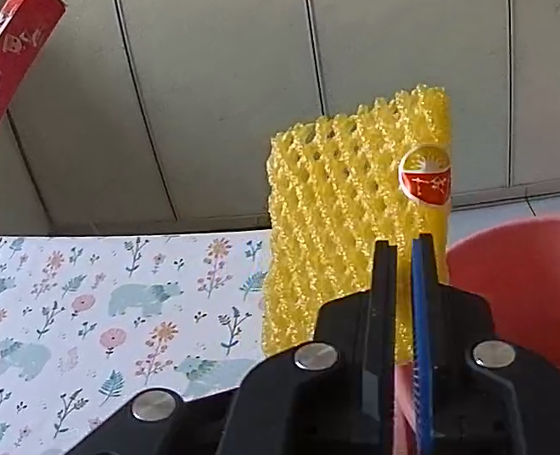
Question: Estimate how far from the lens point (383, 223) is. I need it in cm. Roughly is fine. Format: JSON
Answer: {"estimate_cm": 14}

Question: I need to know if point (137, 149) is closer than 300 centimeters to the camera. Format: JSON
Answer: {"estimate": true}

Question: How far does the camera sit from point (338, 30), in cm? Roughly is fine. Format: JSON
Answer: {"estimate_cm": 95}

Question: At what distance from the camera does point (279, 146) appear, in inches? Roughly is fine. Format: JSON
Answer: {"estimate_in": 7}

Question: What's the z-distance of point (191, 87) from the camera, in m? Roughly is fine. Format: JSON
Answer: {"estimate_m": 1.06}

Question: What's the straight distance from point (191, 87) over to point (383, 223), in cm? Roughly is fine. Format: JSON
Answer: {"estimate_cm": 99}

